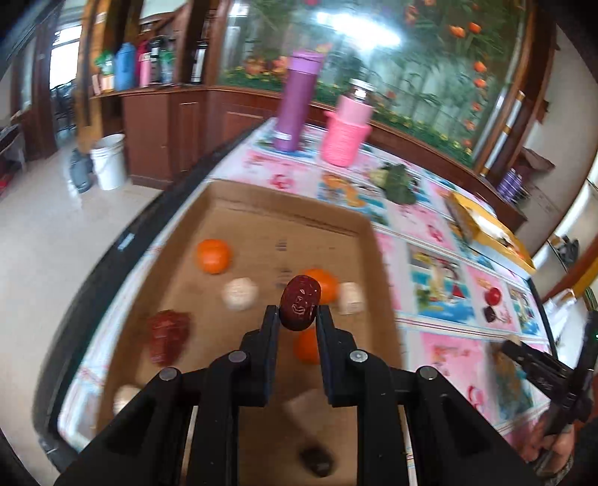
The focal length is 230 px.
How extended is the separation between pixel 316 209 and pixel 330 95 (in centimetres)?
117.5

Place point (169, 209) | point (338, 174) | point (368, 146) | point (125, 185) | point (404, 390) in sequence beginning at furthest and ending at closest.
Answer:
point (125, 185) > point (368, 146) > point (338, 174) > point (169, 209) > point (404, 390)

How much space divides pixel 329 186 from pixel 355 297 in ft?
0.770

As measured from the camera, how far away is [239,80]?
104.1 cm

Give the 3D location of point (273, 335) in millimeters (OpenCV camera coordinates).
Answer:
(-10, 37, 95)

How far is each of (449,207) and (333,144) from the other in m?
0.327

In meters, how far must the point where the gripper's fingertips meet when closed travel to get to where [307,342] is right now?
0.044

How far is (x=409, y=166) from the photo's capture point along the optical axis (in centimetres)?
54.8

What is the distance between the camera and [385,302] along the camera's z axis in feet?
0.658

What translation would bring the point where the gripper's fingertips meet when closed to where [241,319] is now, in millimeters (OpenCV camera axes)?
(-48, 22, 54)

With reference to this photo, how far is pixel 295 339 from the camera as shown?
7.15 inches

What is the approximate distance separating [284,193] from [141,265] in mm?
180

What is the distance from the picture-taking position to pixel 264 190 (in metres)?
0.263

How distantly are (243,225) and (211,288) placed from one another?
0.302 ft

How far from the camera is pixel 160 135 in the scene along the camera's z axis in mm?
1099

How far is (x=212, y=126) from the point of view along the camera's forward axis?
1.206 metres

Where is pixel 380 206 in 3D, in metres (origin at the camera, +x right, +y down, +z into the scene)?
(0.144, -0.078, 0.378)

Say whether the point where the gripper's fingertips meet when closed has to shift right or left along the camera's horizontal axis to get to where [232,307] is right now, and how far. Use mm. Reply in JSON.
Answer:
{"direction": "left", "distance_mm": 54}

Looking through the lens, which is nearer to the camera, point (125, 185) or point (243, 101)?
point (243, 101)

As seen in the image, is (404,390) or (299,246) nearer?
(404,390)

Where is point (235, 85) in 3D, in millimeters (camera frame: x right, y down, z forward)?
(-369, -982, 1057)

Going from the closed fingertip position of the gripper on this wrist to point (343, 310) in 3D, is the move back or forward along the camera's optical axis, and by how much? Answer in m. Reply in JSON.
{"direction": "forward", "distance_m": 0.075}

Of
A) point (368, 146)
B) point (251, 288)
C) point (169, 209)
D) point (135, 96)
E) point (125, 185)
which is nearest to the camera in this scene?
point (251, 288)

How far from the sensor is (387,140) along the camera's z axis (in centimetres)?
113.7

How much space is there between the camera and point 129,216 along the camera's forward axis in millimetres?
1167

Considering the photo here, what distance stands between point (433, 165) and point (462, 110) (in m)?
0.462

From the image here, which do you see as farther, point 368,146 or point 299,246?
point 368,146
